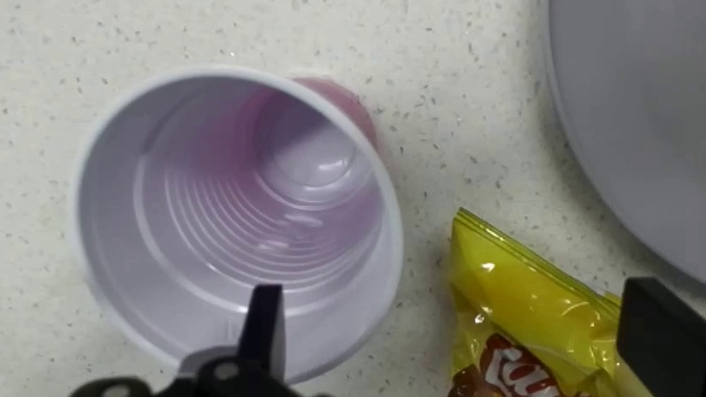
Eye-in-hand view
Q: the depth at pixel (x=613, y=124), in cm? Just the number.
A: 25.3
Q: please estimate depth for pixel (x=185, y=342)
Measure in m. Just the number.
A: 0.188
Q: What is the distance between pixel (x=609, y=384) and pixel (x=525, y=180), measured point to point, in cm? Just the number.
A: 8.9
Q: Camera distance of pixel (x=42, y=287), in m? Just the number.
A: 0.318
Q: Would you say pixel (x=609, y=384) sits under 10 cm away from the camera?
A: no
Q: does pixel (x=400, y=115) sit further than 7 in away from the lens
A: yes
